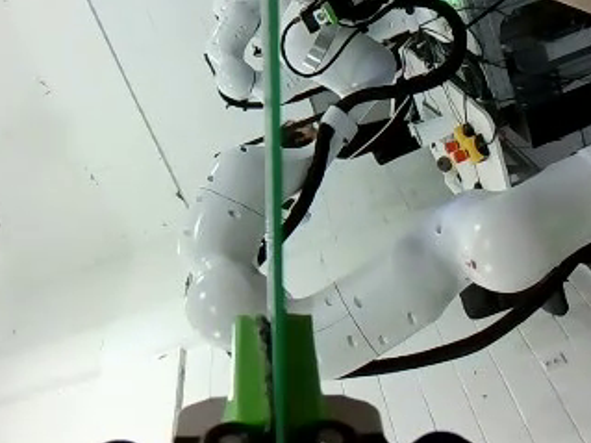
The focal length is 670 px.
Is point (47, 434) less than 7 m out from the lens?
Yes

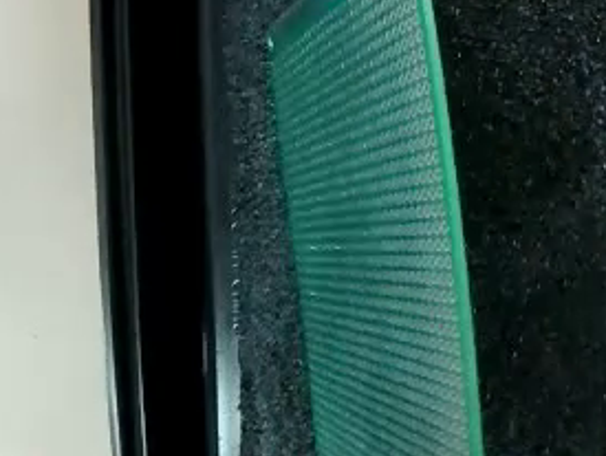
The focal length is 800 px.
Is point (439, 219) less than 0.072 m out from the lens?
No

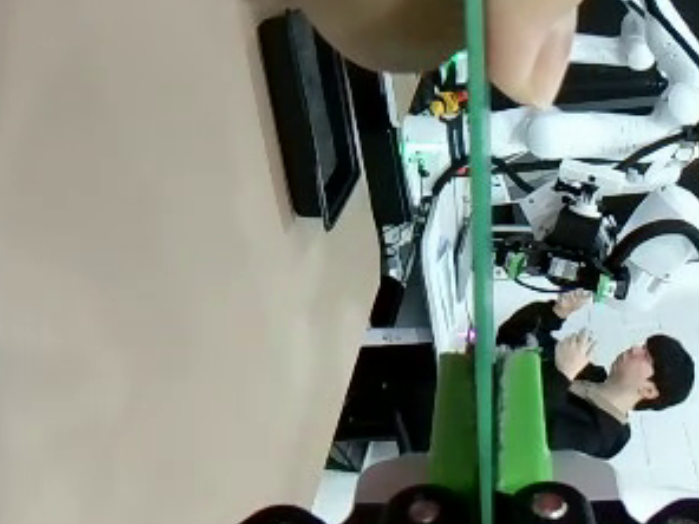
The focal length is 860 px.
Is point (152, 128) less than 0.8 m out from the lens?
Yes

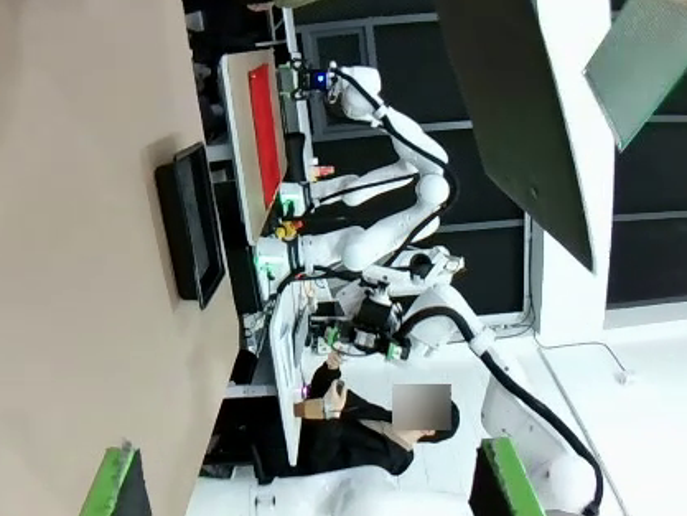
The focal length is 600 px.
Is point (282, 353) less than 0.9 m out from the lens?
No

